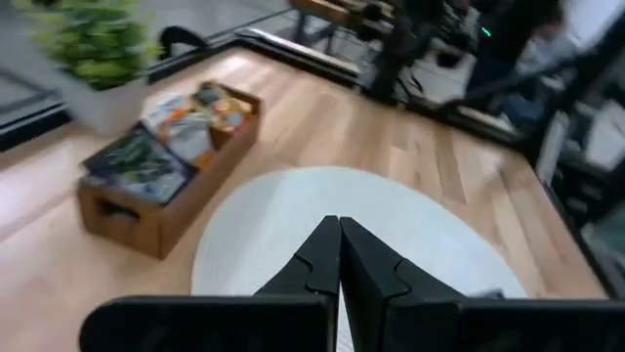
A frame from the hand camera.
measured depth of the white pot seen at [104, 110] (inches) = 14
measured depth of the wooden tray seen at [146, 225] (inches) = 10
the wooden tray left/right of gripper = left
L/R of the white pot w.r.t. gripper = left
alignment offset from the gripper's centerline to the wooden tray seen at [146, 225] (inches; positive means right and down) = [-6, 3]
